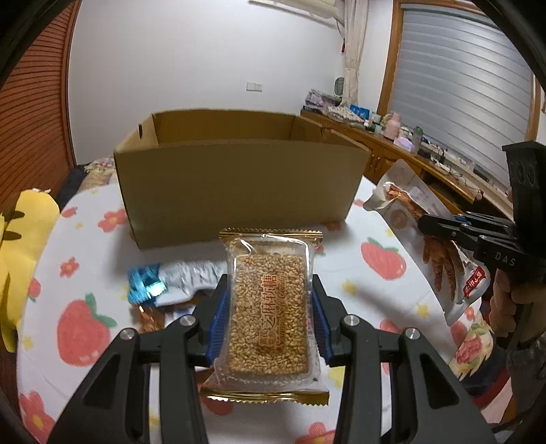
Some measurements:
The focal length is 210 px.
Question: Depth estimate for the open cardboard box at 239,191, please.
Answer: About 21.7 cm from the camera.

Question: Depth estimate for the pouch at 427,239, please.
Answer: About 15.7 cm from the camera.

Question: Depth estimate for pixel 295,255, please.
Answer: About 12.4 cm from the camera.

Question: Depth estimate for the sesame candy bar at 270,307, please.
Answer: About 10.3 cm from the camera.

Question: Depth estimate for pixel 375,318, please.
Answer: About 18.9 cm from the camera.

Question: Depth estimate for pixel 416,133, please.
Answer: About 126.8 cm from the camera.

